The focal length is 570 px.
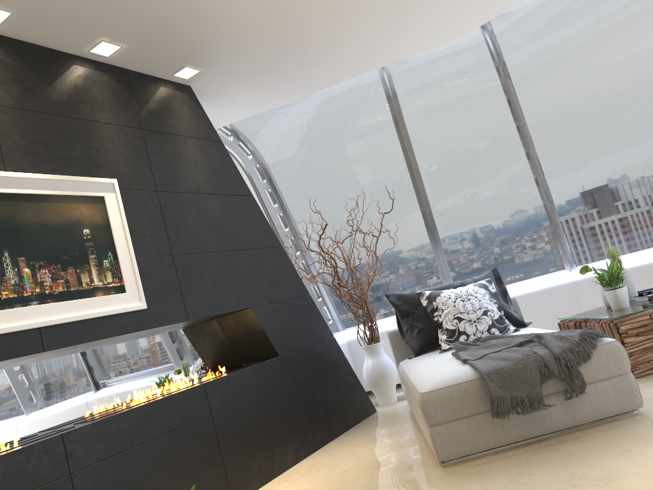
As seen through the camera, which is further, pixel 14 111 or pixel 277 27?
pixel 277 27

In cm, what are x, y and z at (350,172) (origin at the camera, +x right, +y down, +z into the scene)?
(26, -80, 626)

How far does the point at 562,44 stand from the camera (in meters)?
5.36

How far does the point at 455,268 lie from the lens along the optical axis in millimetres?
6340

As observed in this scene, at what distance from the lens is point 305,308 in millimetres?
4670

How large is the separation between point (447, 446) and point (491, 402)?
1.14 ft

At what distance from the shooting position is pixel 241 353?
14.3 feet

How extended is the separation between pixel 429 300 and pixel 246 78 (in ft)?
7.46

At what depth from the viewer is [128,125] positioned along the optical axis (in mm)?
3657

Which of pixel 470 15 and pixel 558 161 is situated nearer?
pixel 470 15

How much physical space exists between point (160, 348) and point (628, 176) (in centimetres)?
457

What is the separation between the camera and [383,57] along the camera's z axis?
4742mm

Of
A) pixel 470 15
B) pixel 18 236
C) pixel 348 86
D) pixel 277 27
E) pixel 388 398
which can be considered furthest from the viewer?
pixel 348 86

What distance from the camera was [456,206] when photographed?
618 centimetres

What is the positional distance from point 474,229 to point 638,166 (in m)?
1.68

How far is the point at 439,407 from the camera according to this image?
3083 millimetres

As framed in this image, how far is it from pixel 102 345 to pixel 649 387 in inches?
133

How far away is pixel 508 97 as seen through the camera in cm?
583

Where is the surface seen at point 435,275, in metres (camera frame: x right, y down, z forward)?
(1.24, 0.34, 6.39)

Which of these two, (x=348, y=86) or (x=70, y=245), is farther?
(x=348, y=86)

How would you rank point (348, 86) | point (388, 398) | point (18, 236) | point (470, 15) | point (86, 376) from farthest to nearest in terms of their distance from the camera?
point (348, 86) > point (388, 398) > point (470, 15) > point (86, 376) > point (18, 236)

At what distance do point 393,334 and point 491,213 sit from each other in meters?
2.04

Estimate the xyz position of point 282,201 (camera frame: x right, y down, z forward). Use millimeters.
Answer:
(-503, -489, 6423)
